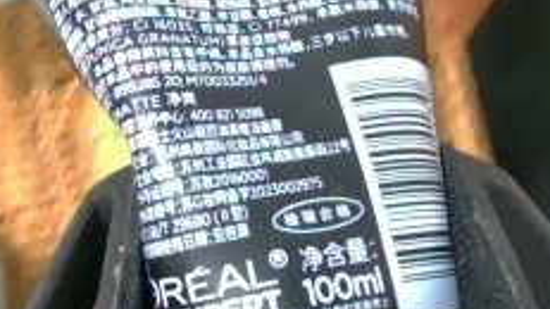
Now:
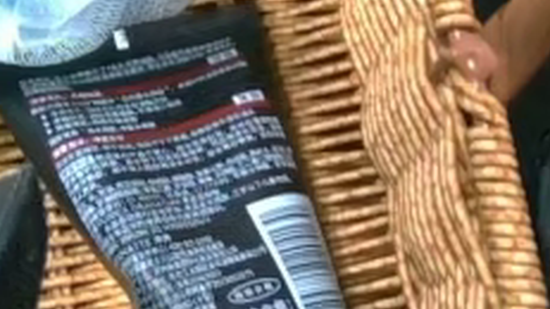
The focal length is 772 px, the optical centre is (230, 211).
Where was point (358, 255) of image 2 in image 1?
hidden
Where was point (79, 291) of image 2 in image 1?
hidden
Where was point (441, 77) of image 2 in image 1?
hidden
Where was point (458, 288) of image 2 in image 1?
hidden
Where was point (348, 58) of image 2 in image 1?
hidden
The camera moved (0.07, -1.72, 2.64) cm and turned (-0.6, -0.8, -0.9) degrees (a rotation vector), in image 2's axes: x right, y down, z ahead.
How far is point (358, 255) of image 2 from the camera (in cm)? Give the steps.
Match in image 1: hidden, so can't triangulate
Depth by eye ≈ 21.3 cm
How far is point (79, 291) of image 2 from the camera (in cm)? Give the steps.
Match in image 1: hidden, so can't triangulate
Depth by eye ≈ 21.0 cm
